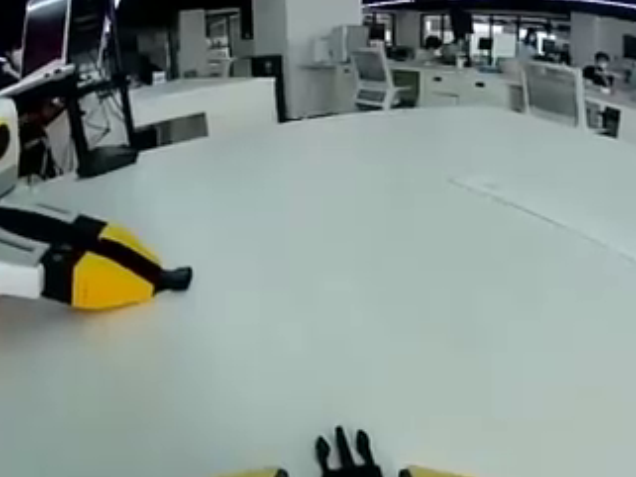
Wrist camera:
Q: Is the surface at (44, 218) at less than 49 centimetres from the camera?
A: yes
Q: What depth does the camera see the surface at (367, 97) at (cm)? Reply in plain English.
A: Its depth is about 343 centimetres.
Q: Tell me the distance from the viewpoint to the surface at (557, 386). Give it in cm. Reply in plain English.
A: About 15 centimetres.
